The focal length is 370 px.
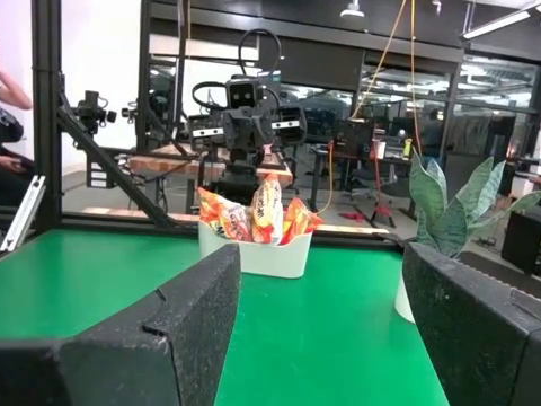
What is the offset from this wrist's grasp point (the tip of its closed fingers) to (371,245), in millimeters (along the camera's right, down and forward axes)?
(201, 73, 688)

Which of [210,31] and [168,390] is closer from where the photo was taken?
[168,390]

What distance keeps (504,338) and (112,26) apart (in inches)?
143.18

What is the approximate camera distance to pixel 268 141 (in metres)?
0.569

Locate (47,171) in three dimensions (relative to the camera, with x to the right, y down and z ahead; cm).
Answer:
(-40.3, -5.6, 70.5)

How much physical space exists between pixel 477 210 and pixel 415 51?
15.600ft

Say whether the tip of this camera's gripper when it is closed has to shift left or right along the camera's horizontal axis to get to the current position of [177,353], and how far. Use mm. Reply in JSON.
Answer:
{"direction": "left", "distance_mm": 34}

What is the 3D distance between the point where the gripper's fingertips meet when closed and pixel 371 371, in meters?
0.341

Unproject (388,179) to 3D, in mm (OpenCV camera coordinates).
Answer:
(1551, -303, 4805)

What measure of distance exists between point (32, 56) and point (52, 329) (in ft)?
1.570

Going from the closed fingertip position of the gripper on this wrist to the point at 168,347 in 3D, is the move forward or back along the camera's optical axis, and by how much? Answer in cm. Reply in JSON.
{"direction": "back", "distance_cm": 4.9}

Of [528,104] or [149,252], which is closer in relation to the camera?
[149,252]

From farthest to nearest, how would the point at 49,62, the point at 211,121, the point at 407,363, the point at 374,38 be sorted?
the point at 374,38
the point at 49,62
the point at 211,121
the point at 407,363

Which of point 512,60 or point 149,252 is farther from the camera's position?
point 512,60

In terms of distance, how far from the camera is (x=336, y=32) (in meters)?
4.489

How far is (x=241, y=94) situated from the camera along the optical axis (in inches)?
23.38

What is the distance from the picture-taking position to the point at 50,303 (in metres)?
0.476

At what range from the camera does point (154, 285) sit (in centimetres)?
54.6

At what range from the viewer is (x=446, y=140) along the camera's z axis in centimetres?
482.7

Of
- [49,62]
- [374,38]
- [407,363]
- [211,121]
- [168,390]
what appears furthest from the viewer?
[374,38]

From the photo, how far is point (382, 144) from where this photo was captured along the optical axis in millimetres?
4200

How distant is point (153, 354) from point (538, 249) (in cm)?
365.1

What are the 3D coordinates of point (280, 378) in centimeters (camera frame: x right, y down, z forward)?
(1.0, 17.7, 37.4)

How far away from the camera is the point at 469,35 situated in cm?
434.5

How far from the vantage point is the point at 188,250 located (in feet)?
2.279

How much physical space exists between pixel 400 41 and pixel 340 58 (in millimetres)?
782

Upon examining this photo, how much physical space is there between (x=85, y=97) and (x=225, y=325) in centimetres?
205.4
